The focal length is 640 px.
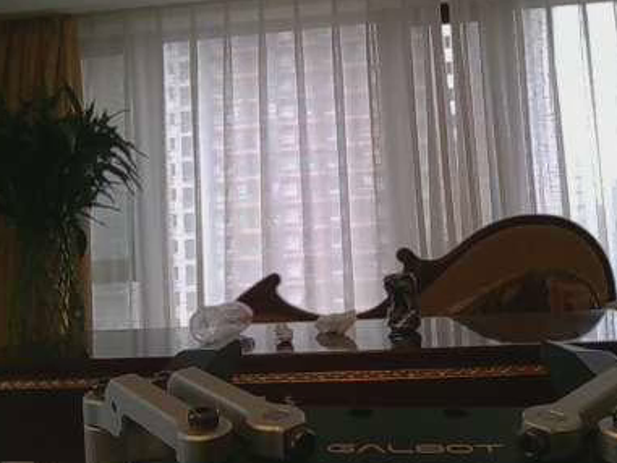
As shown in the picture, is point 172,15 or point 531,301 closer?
point 531,301

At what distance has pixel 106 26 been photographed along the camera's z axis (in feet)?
11.379

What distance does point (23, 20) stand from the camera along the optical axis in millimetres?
3391

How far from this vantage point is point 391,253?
122.40 inches

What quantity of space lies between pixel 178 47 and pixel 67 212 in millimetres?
1174

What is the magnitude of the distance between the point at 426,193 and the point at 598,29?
1183mm

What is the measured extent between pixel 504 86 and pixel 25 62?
97.22 inches

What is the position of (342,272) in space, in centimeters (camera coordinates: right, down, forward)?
(17.3, 20.3, 315.9)

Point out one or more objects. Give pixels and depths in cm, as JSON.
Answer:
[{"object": "can", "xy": [404, 303], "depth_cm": 108.0}, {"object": "table", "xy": [337, 373], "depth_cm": 91.5}]

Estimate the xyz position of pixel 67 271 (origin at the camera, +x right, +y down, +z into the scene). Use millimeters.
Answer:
(-1007, 164, 2750)

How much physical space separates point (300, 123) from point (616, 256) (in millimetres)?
1681

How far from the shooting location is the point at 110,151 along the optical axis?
9.230 ft

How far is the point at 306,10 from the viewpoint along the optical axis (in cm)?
325.7

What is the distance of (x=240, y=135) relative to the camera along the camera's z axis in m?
3.291

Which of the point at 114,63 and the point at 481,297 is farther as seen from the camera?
the point at 114,63

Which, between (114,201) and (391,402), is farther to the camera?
(114,201)

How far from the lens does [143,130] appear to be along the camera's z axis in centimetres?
341.5

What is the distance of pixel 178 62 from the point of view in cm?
338.8
